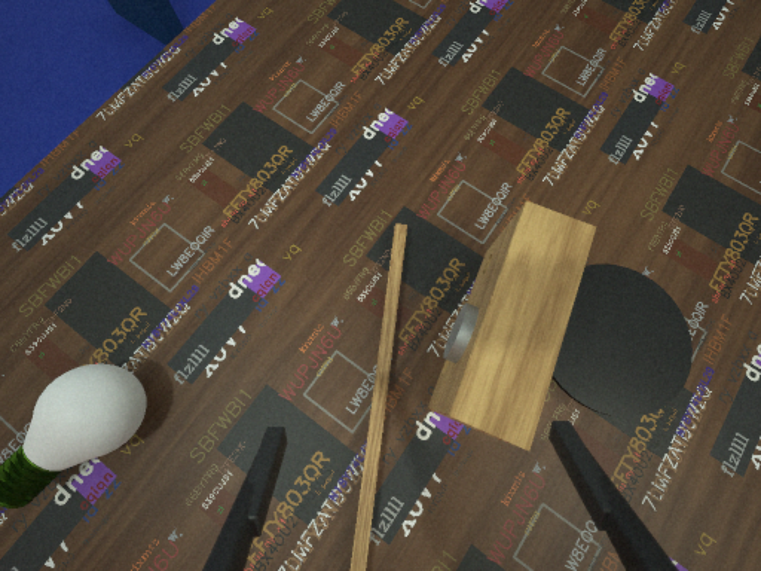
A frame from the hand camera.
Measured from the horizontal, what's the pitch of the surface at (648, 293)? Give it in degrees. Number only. 0
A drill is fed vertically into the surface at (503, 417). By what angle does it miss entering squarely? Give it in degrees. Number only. 0
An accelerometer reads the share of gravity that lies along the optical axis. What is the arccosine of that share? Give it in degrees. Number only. 15
